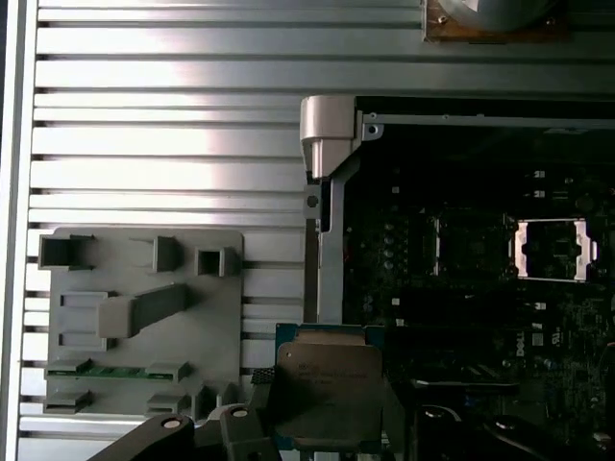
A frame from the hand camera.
Seen from the camera, pixel (578, 175) lies further off than pixel (374, 128) by about 138 mm.
Measured from the camera, pixel (129, 413) is 421 mm away.
From where the picture was taken, pixel (543, 352) is about 398 mm away.
